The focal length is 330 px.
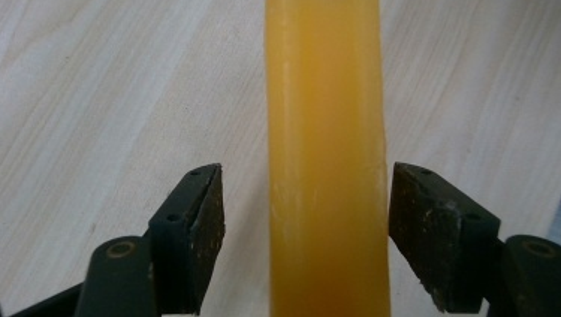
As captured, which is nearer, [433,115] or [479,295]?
[479,295]

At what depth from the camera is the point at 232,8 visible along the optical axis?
0.515 ft

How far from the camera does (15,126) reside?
0.148 metres

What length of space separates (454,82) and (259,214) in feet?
0.374

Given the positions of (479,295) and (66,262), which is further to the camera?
(66,262)

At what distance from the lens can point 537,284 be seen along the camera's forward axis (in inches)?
2.15

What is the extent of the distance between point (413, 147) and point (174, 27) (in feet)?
0.418

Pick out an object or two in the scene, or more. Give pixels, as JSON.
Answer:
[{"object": "block", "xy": [328, 163]}]

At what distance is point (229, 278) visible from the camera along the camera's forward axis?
5.74 inches

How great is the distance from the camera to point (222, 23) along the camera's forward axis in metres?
0.156

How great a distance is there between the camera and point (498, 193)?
0.506 ft

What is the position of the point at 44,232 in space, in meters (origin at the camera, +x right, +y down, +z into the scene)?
(-0.106, 0.033, 0.144)

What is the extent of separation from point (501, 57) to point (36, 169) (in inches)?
8.98

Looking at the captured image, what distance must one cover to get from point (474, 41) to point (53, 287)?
23.0 cm

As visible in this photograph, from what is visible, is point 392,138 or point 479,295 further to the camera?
point 392,138

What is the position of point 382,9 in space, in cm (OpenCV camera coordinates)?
(5.0, -7.3, 16.0)

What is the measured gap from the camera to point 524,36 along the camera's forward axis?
0.162 m

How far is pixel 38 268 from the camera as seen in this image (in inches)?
5.62
